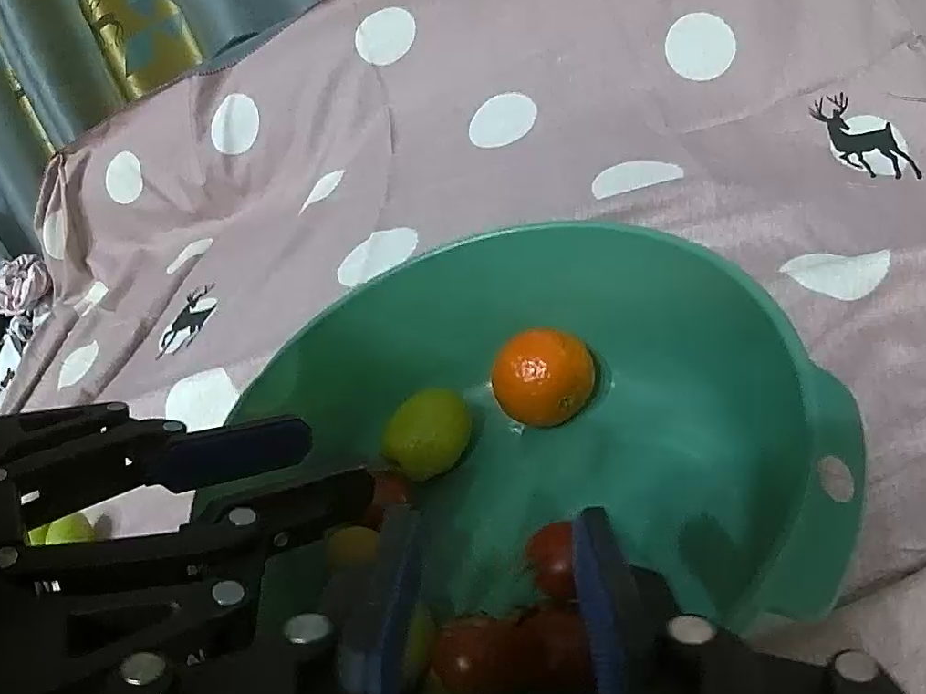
Input: in this photo, which way does the green bowl seen at (x=718, y=450) have to slide to end up at the brighter red tomato seen at (x=551, y=545): right or left?
Output: left
Input: Which way across the photo must the fruit seen at (x=541, y=377) be dragged so that it reaches the green bowl seen at (x=718, y=450)? Answer right or left.
Output: right
Input: Is the fruit seen at (x=541, y=377) less than 11 centimetres wide?
Output: yes
Input: The fruit seen at (x=541, y=377) won't move. To reach it, does the brighter red tomato seen at (x=551, y=545) go up or down in the image?
Output: up
